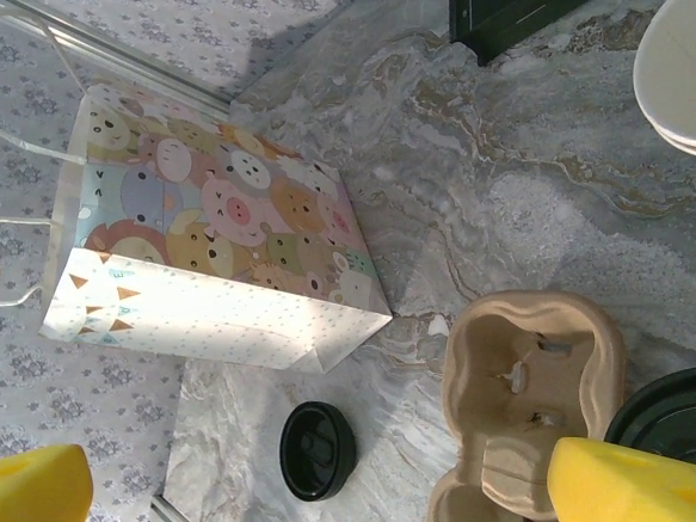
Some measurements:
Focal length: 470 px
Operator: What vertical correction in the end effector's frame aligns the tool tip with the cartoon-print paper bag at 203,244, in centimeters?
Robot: down 4.1 centimeters
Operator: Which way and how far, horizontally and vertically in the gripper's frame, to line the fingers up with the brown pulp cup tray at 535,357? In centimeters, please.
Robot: right 14.7 centimeters, then down 10.3 centimeters
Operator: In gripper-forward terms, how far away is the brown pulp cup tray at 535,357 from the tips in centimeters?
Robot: 19.1 centimeters
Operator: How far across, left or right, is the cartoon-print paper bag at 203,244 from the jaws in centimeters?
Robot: left 7.9 centimeters
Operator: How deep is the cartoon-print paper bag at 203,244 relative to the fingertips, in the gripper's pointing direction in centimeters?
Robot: 24.2 centimeters
